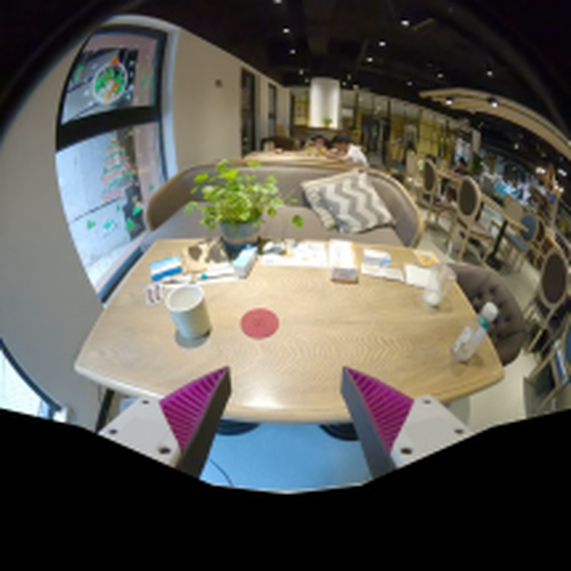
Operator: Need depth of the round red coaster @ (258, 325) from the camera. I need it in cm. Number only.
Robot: 53.3
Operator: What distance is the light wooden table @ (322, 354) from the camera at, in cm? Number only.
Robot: 47.3
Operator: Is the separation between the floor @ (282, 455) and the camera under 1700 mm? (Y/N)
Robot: Y.
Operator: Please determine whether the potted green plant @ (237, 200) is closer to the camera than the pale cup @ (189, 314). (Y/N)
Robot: N.
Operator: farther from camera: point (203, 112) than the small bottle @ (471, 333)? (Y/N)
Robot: Y.
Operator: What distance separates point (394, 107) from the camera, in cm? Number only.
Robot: 419.8
